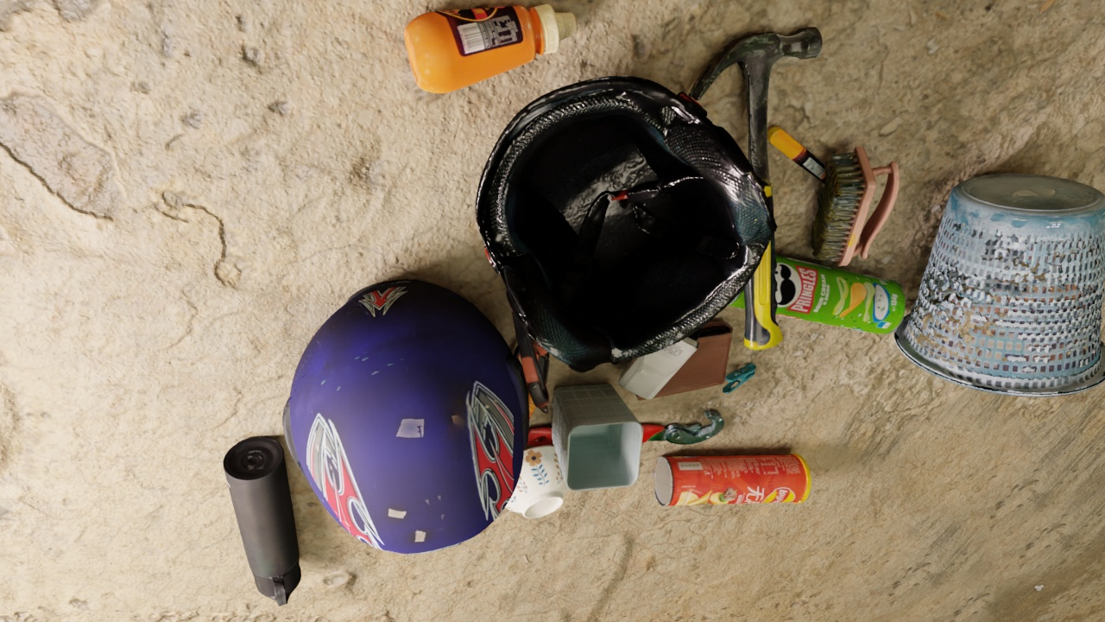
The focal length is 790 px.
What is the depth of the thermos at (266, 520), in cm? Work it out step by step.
Opposite edges: (252, 437), (279, 605)
True span parallel to the image plane ≈ 21.2 cm
Span in the image = √((279 − 252)² + (605 − 437)²) = 170 px
Distance = focal length × true span ÷ span in the image = 790 × 21.2 ÷ 170 = 98.5 cm
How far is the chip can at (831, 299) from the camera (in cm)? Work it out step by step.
Opposite edges: (776, 283), (904, 312)
True span parallel to the image plane ≈ 15.4 cm
Span in the image = √((904 − 776)² + (312 − 283)²) = 131 px
Distance = focal length × true span ÷ span in the image = 790 × 15.4 ÷ 131 = 92.9 cm
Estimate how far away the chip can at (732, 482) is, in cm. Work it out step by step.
Opposite edges: (654, 480), (810, 478)
True span parallel to the image plane ≈ 22.0 cm
Span in the image = √((810 − 654)² + (480 − 478)²) = 156 px
Distance = focal length × true span ÷ span in the image = 790 × 22.0 ÷ 156 = 111.4 cm
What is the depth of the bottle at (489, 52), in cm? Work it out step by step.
Opposite edges: (410, 67), (575, 16)
True span parallel to the image plane ≈ 14.9 cm
Span in the image = √((575 − 410)² + (67 − 16)²) = 173 px
Distance = focal length × true span ÷ span in the image = 790 × 14.9 ÷ 173 = 68.0 cm
